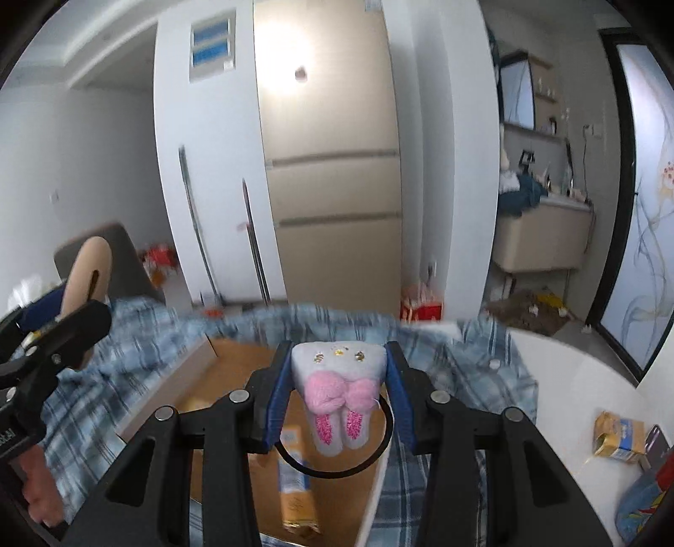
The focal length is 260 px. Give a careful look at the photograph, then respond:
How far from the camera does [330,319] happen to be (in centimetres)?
33.7

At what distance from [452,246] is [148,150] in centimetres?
340.4

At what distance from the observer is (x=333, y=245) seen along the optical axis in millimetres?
1047

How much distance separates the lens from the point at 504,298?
5.300ft

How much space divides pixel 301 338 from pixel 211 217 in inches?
58.64

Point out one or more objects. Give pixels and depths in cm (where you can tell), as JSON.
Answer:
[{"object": "blue plaid cloth", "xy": [476, 358], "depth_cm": 24.7}, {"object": "yellow packet", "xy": [617, 434]}, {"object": "white table", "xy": [560, 379]}]

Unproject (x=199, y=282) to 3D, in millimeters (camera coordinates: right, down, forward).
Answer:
(-1011, 12, 1731)

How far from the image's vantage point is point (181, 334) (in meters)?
0.36

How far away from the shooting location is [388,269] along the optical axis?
3.578 ft

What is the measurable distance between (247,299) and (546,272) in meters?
2.36

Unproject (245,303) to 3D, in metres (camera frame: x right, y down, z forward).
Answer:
(-0.657, 0.165, 1.802)

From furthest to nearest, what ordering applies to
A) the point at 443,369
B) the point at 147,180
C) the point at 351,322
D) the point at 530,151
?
the point at 147,180
the point at 530,151
the point at 351,322
the point at 443,369

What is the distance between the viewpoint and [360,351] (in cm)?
10.9

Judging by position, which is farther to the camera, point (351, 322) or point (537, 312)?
point (537, 312)

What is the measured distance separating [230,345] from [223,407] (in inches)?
9.75

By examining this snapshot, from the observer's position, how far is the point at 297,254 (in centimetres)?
107.5

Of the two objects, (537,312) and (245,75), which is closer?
(245,75)

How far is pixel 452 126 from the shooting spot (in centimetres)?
88.4
